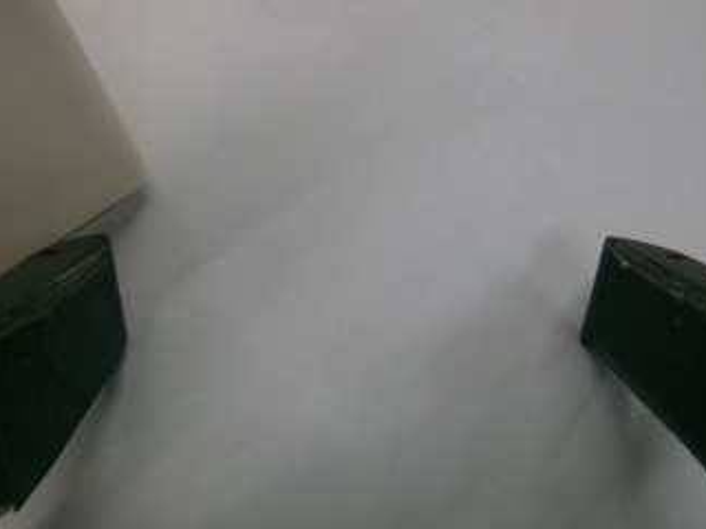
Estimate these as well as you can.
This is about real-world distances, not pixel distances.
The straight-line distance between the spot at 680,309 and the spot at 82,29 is 15 centimeters.
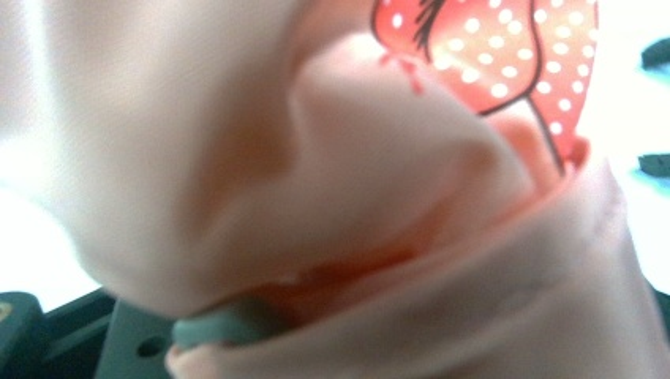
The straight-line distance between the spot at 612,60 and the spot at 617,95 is 3 centimeters.
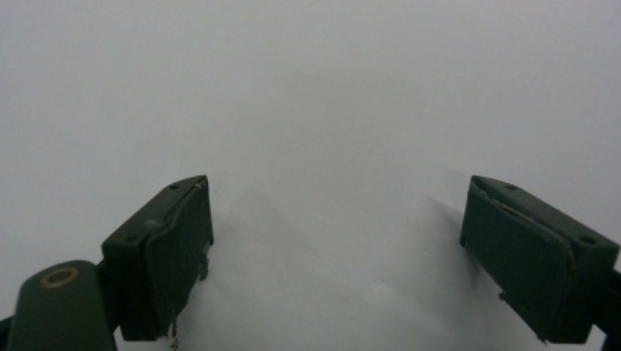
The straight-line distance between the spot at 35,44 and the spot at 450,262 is 21 centimeters.
